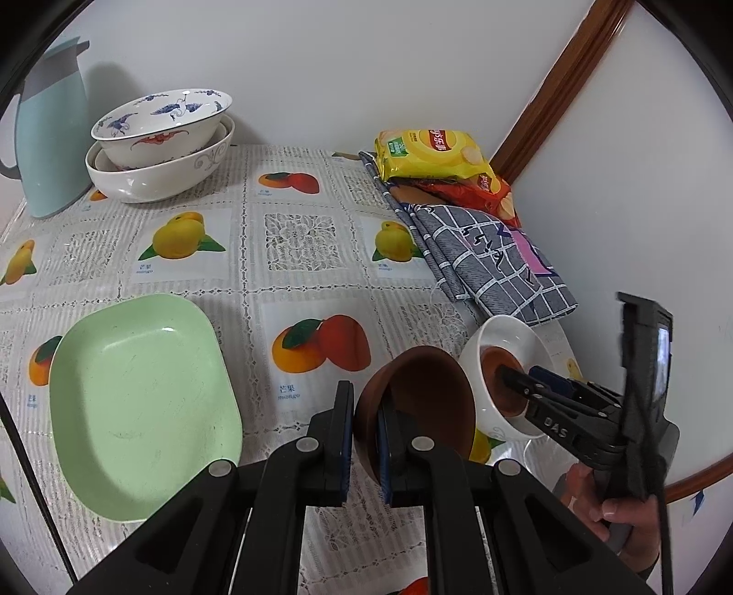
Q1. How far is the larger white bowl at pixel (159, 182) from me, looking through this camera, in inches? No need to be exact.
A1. 8 inches

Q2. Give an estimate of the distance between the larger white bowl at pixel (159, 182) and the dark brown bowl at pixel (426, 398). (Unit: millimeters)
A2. 297 millimeters

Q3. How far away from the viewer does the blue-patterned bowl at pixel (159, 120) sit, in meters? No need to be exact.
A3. 0.24 meters

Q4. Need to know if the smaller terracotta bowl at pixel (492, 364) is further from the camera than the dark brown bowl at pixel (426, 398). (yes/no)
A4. yes

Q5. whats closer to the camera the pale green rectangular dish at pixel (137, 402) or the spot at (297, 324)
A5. the pale green rectangular dish at pixel (137, 402)

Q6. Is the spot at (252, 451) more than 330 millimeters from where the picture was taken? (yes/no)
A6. no

